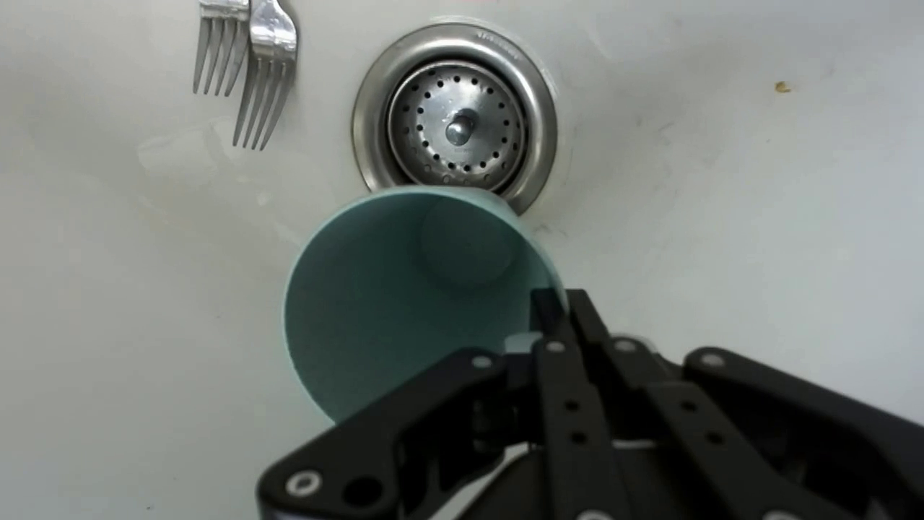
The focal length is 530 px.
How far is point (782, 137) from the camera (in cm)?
27.1
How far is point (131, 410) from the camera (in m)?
0.330
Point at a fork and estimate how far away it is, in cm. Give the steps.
Pixel: (274, 35)
Opposite edges: (247, 72), (293, 78)
Size in pixels = √((293 − 247)² + (78 − 72)²) = 46 px
Real size ≈ 2.6 cm
Distance = focal length × real size ÷ size in pixels = 530 × 2.6 ÷ 46 = 30.0 cm
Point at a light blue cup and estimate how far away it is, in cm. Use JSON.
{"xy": [419, 271], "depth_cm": 27.8}
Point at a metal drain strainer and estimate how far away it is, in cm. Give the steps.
Pixel: (457, 125)
Opposite edges: (387, 117), (525, 130)
Size in pixels = √((525 − 387)² + (130 − 117)²) = 139 px
Real size ≈ 8.0 cm
Distance = focal length × real size ÷ size in pixels = 530 × 8.0 ÷ 139 = 30.5 cm
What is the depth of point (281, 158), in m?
0.316
